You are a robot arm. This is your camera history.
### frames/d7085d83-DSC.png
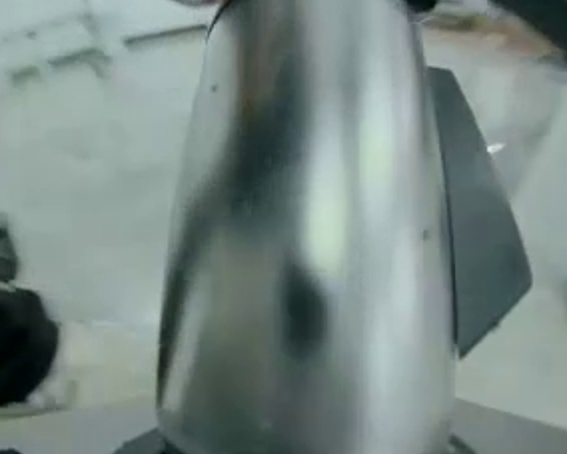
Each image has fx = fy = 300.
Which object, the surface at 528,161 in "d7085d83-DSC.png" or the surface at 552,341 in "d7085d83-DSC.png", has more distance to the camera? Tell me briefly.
The surface at 528,161 in "d7085d83-DSC.png", by depth.
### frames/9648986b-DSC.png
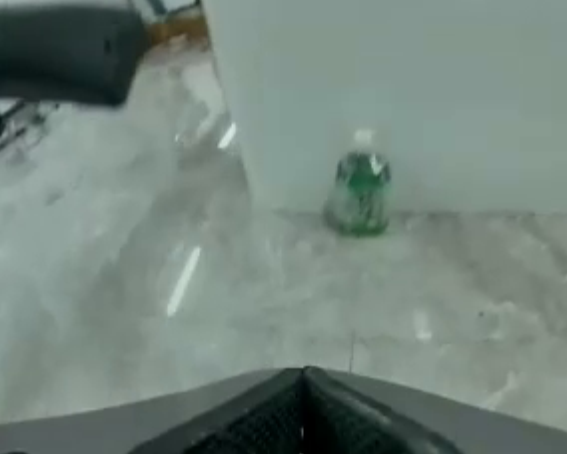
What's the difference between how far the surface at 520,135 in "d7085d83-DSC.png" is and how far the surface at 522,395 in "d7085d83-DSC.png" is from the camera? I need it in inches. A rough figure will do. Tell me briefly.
Around 22 in, I think.
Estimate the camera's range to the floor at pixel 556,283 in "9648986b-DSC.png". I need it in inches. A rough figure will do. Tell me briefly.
Its depth is about 17 in.
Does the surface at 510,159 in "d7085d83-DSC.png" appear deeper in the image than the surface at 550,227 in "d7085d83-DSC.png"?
Yes.
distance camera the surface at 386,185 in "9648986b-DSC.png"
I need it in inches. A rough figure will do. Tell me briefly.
Estimated at 20 in.
